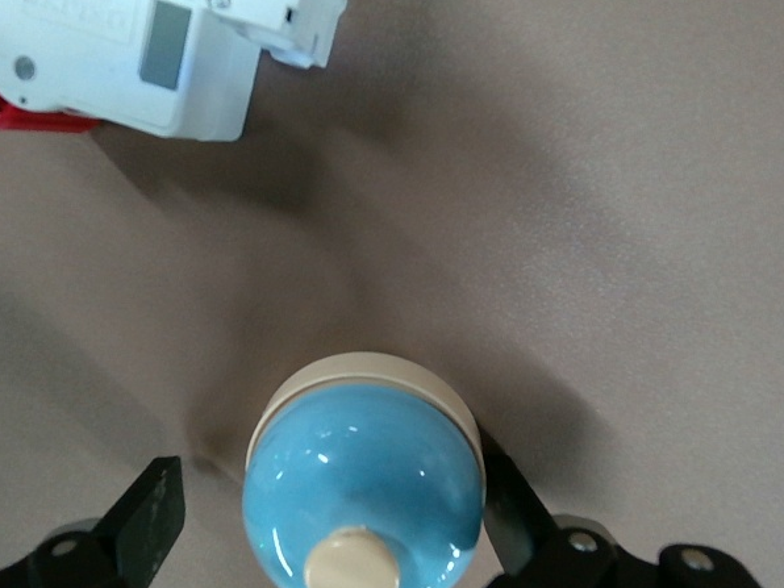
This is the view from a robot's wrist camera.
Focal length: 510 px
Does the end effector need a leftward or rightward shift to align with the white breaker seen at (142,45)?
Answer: left
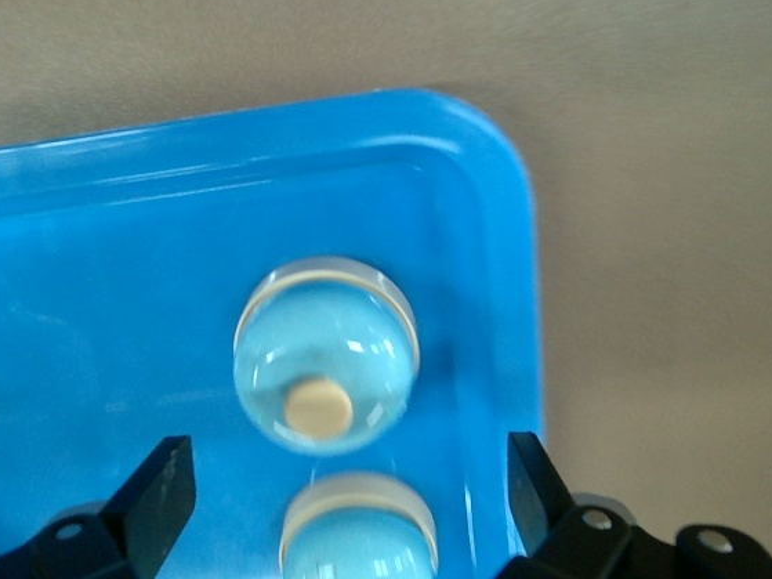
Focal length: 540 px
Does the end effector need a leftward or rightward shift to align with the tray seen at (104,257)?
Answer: left
